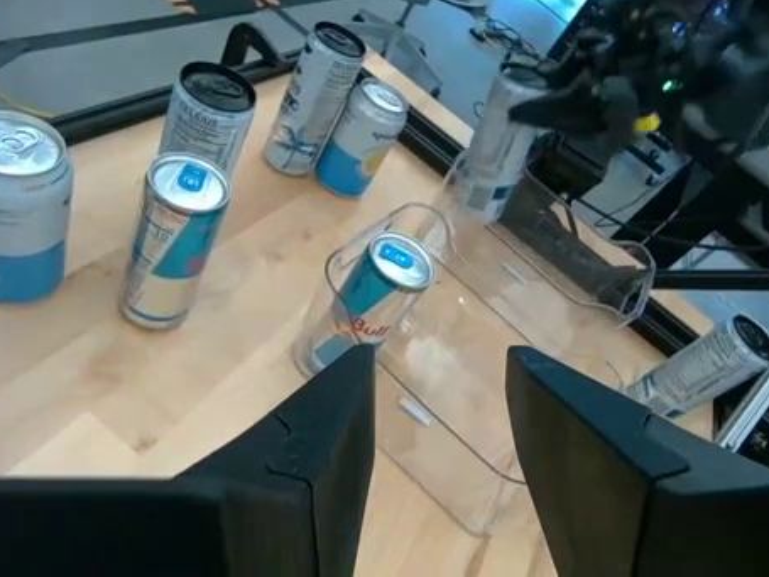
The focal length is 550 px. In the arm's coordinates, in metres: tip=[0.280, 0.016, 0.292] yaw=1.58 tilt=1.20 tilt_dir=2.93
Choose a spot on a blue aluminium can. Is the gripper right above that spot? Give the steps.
Blue aluminium can: pixel (391, 278)
Going straight down, the gripper lands: below the image
Gap right in the image ~ 0.071 m
Gap up in the image ~ 0.201 m
Image right, in the arm's axes = (cos(yaw), sin(yaw)) = (cos(1.58), sin(1.58)) = (-0.009, 1.000)
Image up, in the arm's axes = (-sin(yaw), cos(yaw)) = (-1.000, -0.009)
Move = gap right * image right + gap up * image up = 0.071 * (-0.009, 1.000) + 0.201 * (-1.000, -0.009) = (-0.202, 0.069) m
New position = tip + move = (0.280, 0.016) + (-0.202, 0.069) = (0.078, 0.085) m
Distance to move = sqrt((-0.202)**2 + 0.069**2) = 0.213 m
Lined up (within 0.02 m)? 0.213 >= 0.02, so no
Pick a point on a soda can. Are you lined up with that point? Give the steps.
Soda can: pixel (7, 171)
Going straight down, the gripper lands: below the image
Gap right in the image ~ -0.162 m
Gap up in the image ~ 0.194 m
Image right, in the arm's axes = (cos(yaw), sin(yaw)) = (cos(1.58), sin(1.58)) = (-0.009, 1.000)
Image up, in the arm's axes = (-sin(yaw), cos(yaw)) = (-1.000, -0.009)
Move = gap right * image right + gap up * image up = -0.162 * (-0.009, 1.000) + 0.194 * (-1.000, -0.009) = (-0.193, -0.164) m
New position = tip + move = (0.280, 0.016) + (-0.193, -0.164) = (0.087, -0.148) m
Distance to move = sqrt((-0.193)**2 + (-0.164)**2) = 0.253 m
Lined up (within 0.02 m)? 0.253 >= 0.02, so no
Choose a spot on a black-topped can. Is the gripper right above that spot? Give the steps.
Black-topped can: pixel (213, 95)
Going straight down, the gripper lands: below the image
Gap right in the image ~ -0.079 m
Gap up in the image ~ 0.297 m
Image right, in the arm's axes = (cos(yaw), sin(yaw)) = (cos(1.58), sin(1.58)) = (-0.009, 1.000)
Image up, in the arm's axes = (-sin(yaw), cos(yaw)) = (-1.000, -0.009)
Move = gap right * image right + gap up * image up = -0.079 * (-0.009, 1.000) + 0.297 * (-1.000, -0.009) = (-0.296, -0.082) m
New position = tip + move = (0.280, 0.016) + (-0.296, -0.082) = (-0.016, -0.066) m
Distance to move = sqrt((-0.296)**2 + (-0.082)**2) = 0.307 m
Lined up (within 0.02 m)? 0.307 >= 0.02, so no
